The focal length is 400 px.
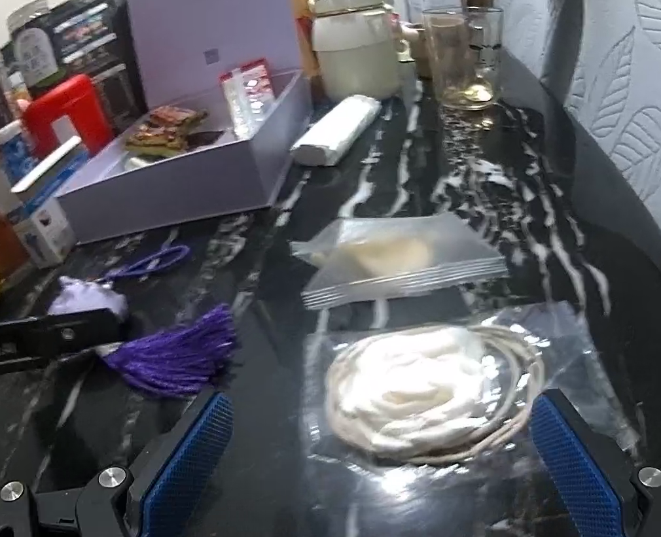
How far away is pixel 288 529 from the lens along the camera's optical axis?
0.128m

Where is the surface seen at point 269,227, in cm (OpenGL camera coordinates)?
(-4.4, 2.9, -28.6)

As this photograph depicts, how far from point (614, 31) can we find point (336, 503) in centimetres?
47.3

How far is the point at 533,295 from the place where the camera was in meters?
0.185

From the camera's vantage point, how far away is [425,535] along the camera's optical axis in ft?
0.378

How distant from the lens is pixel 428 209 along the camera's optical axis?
0.854ft

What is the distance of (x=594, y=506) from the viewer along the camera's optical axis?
6.0cm

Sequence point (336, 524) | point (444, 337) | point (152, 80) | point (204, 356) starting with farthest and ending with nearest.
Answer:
point (152, 80)
point (204, 356)
point (444, 337)
point (336, 524)

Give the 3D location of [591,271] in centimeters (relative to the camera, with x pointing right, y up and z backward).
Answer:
(14.1, -0.1, -18.7)

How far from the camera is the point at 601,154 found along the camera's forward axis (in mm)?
279

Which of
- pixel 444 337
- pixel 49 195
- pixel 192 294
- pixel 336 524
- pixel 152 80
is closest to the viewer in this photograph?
pixel 336 524

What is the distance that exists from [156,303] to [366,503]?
18.7 cm

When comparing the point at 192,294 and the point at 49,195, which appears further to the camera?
the point at 49,195

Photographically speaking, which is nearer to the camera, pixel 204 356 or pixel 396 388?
pixel 396 388

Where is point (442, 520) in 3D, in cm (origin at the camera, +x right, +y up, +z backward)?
(3.7, -8.9, -11.8)

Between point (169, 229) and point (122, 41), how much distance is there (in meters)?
0.339

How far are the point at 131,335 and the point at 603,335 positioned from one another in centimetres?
26.6

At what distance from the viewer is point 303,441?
157 mm

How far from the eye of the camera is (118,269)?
29.9cm

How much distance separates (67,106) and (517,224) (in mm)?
468

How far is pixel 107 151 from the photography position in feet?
1.306

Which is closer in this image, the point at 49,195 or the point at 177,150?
the point at 49,195

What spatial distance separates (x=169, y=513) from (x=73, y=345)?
0.406 feet
